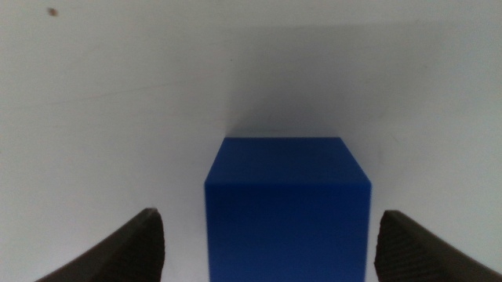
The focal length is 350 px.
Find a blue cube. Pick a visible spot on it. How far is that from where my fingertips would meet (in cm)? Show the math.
Where the fingertips would meet: at (270, 234), depth ~ 11.9 cm
Blue cube: at (286, 205), depth ~ 11.6 cm
Forward = object depth - fingertip depth = 11.6 - 11.9 = -0.3 cm
Right of the fingertips ~ 0.5 cm
Down from the fingertips ~ -1.0 cm
Total distance = sqrt(forward**2 + right**2 + down**2) = sqrt((-0.3)**2 + 0.5**2 + (-1.0)**2) = 1.2 cm
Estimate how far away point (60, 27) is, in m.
0.16
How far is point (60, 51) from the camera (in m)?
0.17
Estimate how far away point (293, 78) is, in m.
0.16
